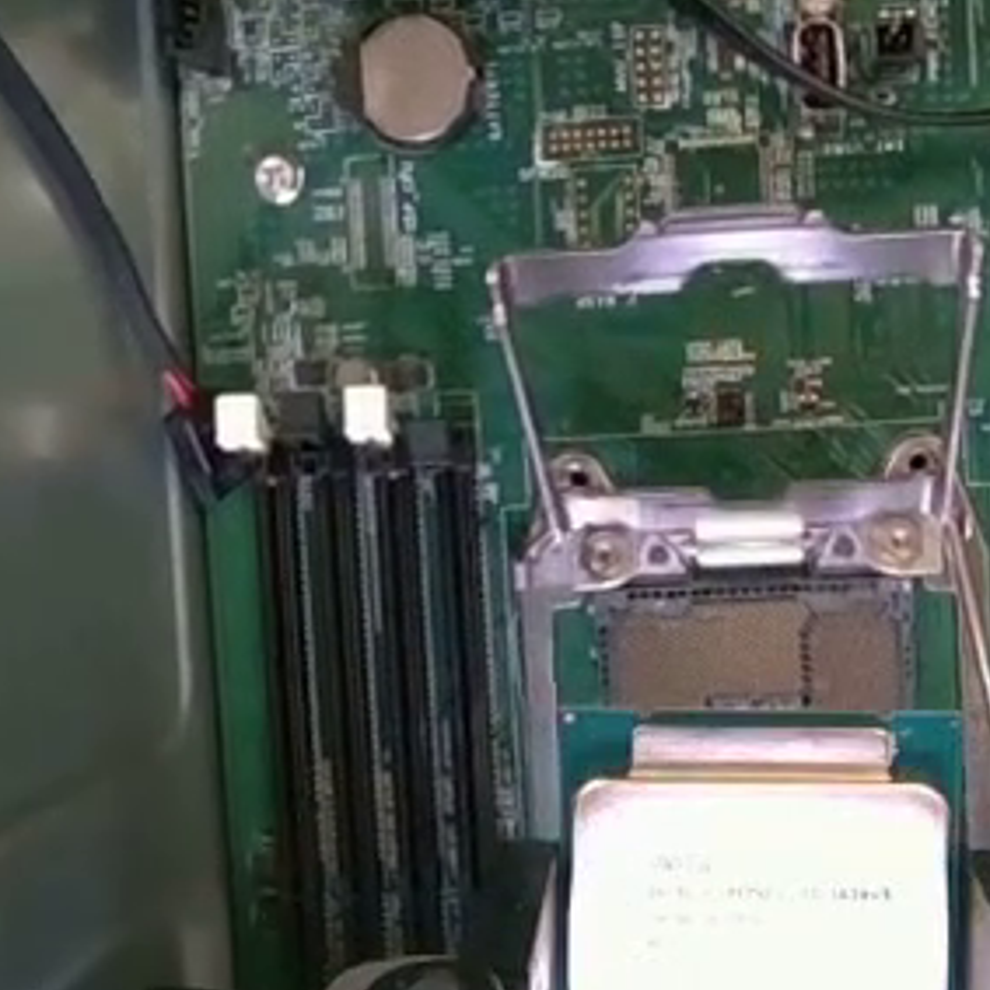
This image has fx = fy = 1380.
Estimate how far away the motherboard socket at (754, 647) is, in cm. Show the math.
True size ≈ 5.0 cm
Edges: (603, 647), (914, 647)
Apparent size = 914 - 603 = 311 px
Depth = focal length · true size / apparent size = 1380 · 5.0 / 311 = 22.2 cm
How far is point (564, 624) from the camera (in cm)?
22.6
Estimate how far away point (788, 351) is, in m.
0.223
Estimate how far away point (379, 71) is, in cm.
22.0
